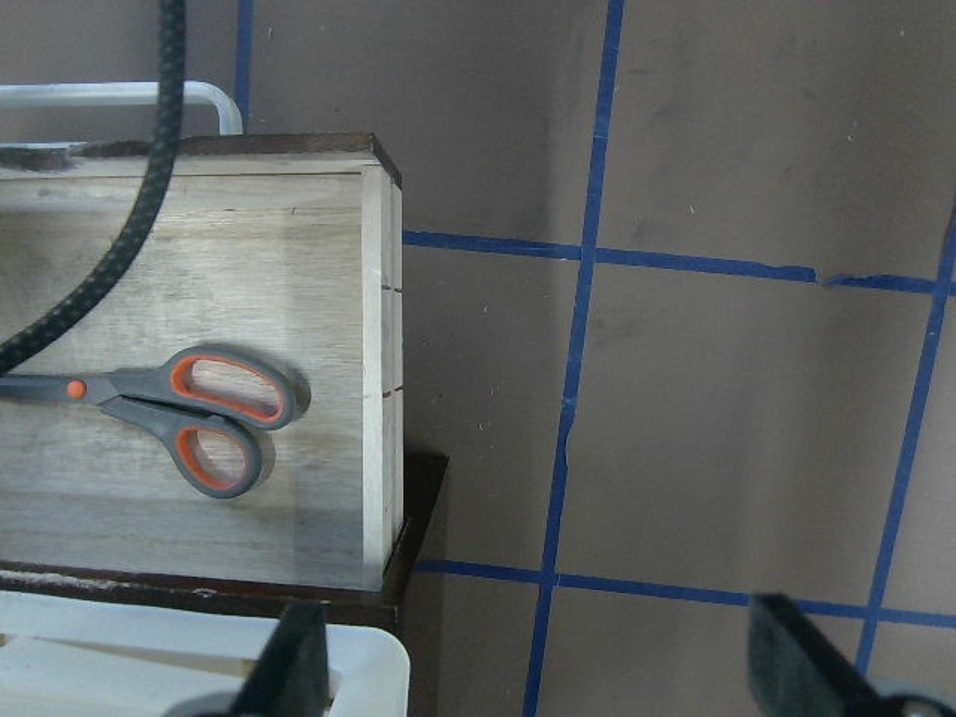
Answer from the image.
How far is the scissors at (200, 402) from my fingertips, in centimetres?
26.9 centimetres from the fingertips.

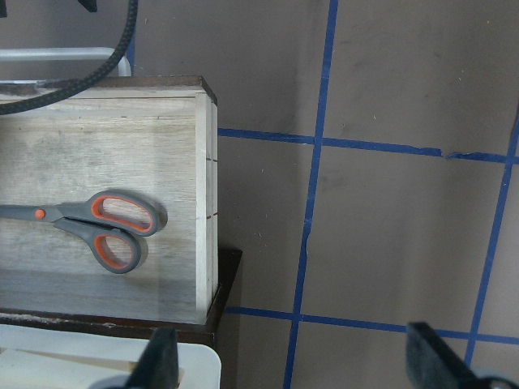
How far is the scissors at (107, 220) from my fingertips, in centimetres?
26.9 centimetres from the fingertips.

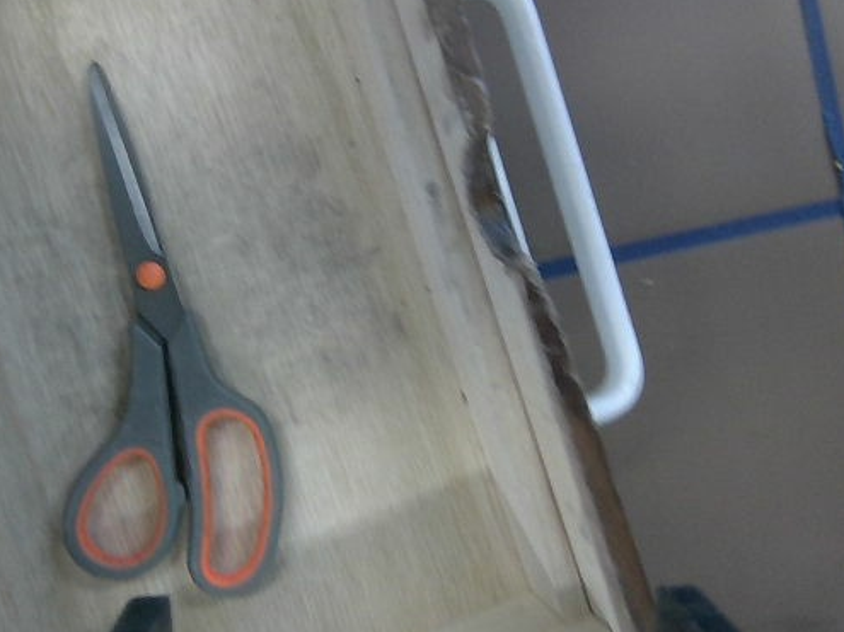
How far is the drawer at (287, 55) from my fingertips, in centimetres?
21.3 centimetres from the fingertips.

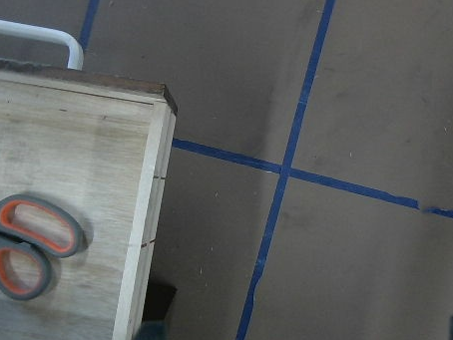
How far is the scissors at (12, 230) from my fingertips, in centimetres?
30.1 centimetres from the fingertips.

